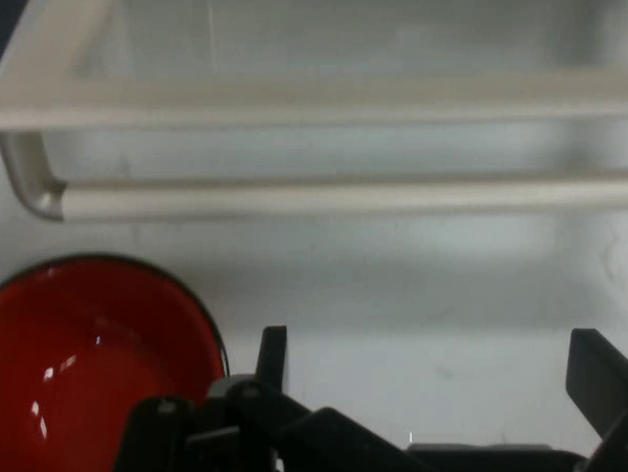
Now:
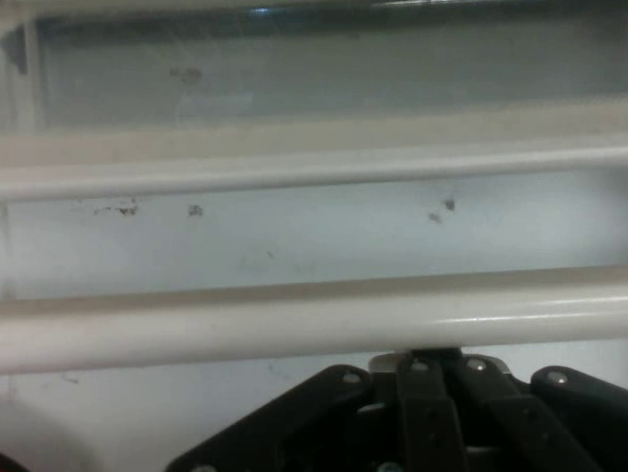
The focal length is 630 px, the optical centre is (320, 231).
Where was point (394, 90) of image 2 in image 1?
[408, 8]
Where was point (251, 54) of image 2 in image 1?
out of view
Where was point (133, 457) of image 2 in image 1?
[222, 270]
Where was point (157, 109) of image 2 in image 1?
[221, 17]
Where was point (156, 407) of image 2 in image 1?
[235, 240]
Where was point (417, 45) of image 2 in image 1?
out of view
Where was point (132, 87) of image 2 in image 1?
out of view
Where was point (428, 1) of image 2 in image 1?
out of view
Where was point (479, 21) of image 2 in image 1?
out of view
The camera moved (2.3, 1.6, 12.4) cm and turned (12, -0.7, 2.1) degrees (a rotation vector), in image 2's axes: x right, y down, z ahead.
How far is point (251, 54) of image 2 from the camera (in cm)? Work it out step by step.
Same point in image 1: out of view, so can't triangulate
Estimated depth ≈ 37.4 cm
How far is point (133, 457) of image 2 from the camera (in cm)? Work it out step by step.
Same point in image 1: (222, 270)
Lens distortion: small
Corrected for the turn = (222, 270) rotated by (-12, 0.7, -2.1) degrees = (230, 410)
Parallax in x = 230 - 133 = 97 px
Pixels from centre = 230 - 320 = -90 px
Depth = (focal length × move right - pixels from centre × move ahead) / parallax = (630 × 2.3 - (-90) × 12.4) / 97 = (1449 - (-1116)) / 97 = 2565 / 97 = 26.4 cm
